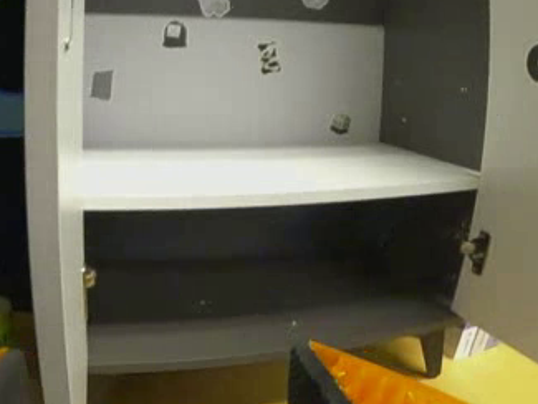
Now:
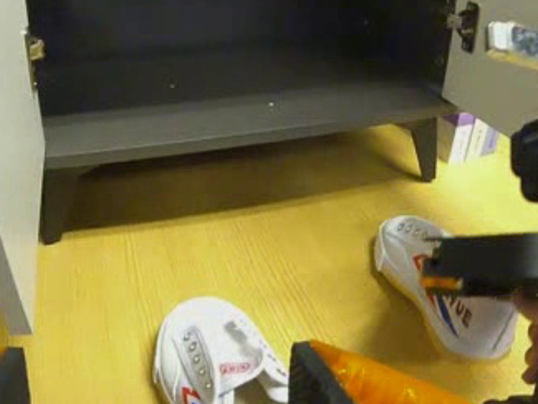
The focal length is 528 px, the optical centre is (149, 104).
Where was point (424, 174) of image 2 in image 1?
[429, 371]
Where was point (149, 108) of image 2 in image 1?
[180, 322]
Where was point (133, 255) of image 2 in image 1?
out of view
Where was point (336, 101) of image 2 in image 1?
[354, 317]
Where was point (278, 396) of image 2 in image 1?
out of view
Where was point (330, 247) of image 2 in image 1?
out of view
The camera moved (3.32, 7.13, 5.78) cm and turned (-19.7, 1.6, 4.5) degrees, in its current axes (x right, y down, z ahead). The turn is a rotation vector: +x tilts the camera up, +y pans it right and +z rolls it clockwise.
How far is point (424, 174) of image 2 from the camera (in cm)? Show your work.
Same point in image 1: (429, 371)
Lens distortion: too large to triangulate
Depth by eye ~ 59.9 cm
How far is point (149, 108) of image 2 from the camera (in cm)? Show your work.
Same point in image 1: (180, 322)
Lens distortion: too large to triangulate
Depth by eye ~ 56.8 cm
